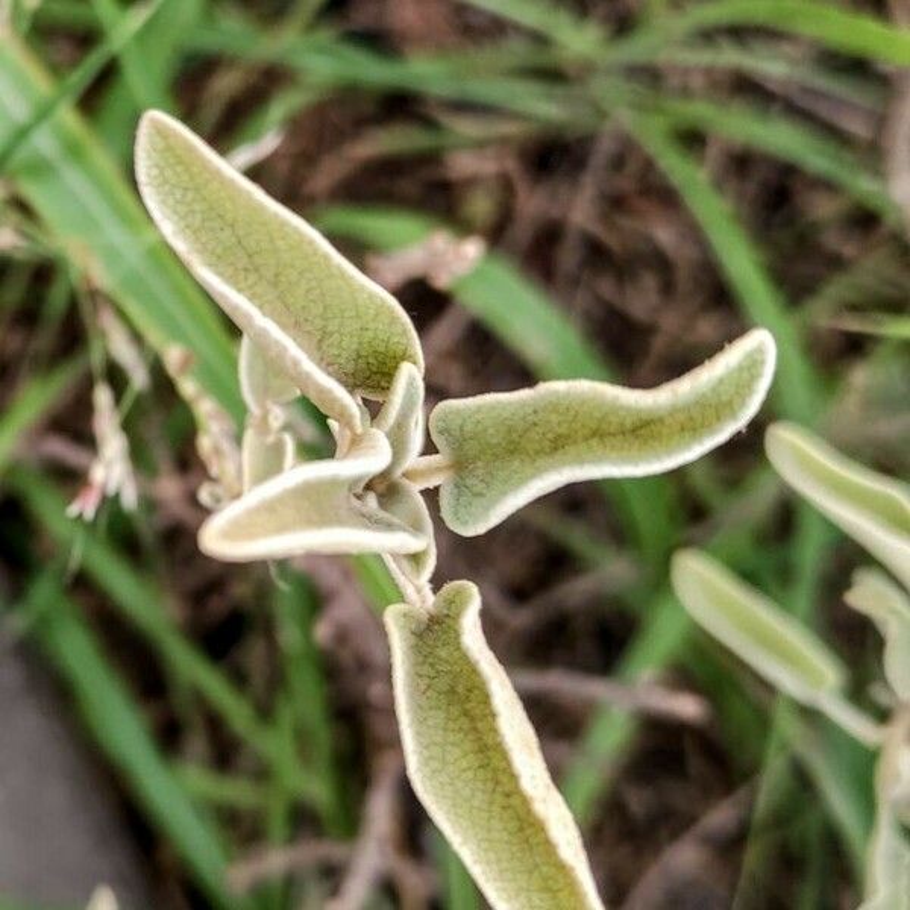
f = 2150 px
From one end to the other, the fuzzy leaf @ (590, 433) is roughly 3cm.
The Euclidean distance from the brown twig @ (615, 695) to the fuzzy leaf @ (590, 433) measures 11cm.
